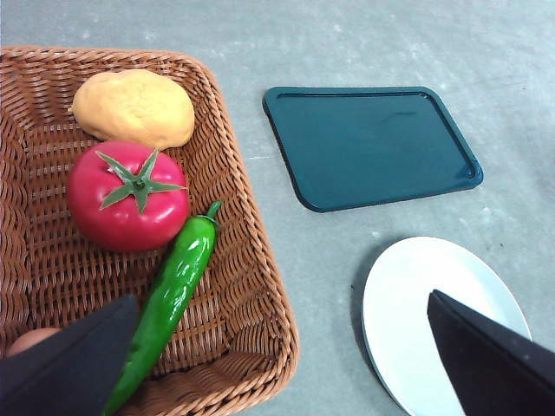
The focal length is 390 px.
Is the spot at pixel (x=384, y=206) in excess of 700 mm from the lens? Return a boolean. false
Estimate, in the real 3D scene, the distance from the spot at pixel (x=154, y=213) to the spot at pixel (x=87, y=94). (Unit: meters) Best guess: 0.116 m.
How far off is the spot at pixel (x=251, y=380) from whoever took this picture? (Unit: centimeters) Somewhere near 24.8 cm.
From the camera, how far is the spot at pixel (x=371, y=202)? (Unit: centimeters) About 43.5 cm.
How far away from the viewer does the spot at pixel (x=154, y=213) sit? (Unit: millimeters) It's about 275 mm away.
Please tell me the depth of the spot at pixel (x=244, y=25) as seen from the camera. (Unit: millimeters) About 523 mm.
